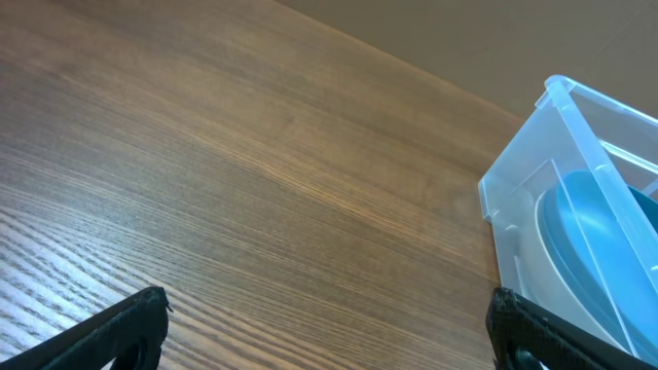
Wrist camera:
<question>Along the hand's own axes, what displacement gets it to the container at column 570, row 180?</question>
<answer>It's 19.2 centimeters right, 4.0 centimeters down and 16.9 centimeters forward.</answer>
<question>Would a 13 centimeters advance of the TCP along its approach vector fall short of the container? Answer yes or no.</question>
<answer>Yes.</answer>
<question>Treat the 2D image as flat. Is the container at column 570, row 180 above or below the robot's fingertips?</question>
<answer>In the 2D image, the container at column 570, row 180 is above the robot's fingertips.</answer>
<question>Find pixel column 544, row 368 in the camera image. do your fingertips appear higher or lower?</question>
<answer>The fingertips are higher in the camera image.</answer>
